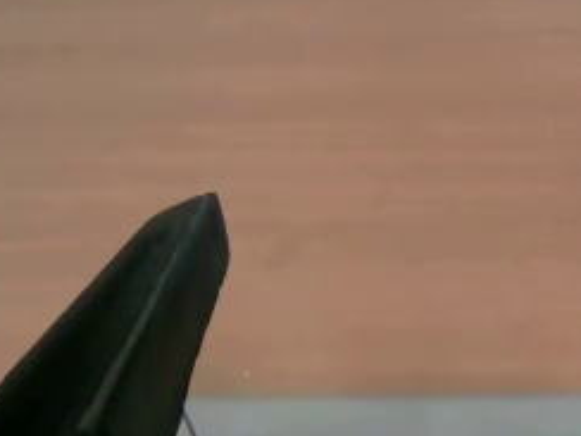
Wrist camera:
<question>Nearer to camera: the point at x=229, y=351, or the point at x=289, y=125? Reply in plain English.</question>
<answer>Of the point at x=229, y=351 and the point at x=289, y=125, the one in front from the camera's view is the point at x=229, y=351.</answer>
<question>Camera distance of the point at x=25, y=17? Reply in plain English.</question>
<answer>The depth of the point at x=25, y=17 is 79.3 centimeters.</answer>
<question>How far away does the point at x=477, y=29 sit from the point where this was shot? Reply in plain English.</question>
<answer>From where the picture was taken, the point at x=477, y=29 is about 66.5 centimeters away.</answer>
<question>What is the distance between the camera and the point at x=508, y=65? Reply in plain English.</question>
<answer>From the lens, the point at x=508, y=65 is about 60.8 centimeters away.</answer>
